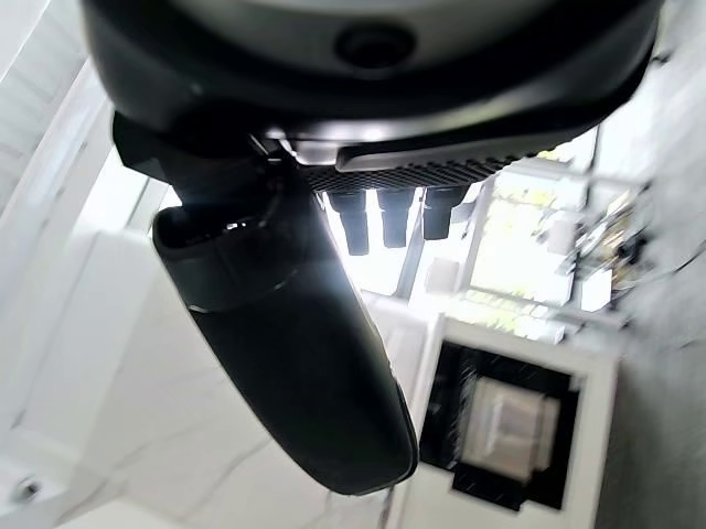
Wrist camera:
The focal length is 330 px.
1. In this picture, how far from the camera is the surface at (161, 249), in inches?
Looks like 2.3 in.
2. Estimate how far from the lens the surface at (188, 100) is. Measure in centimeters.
4.7 cm from the camera.
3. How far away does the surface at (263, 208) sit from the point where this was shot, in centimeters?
I'd say 6.0 cm.
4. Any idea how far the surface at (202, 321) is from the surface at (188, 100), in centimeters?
About 4.0 cm, straight-line.
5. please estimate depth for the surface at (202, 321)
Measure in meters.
It's about 0.067 m away.
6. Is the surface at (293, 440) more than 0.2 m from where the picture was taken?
Nope
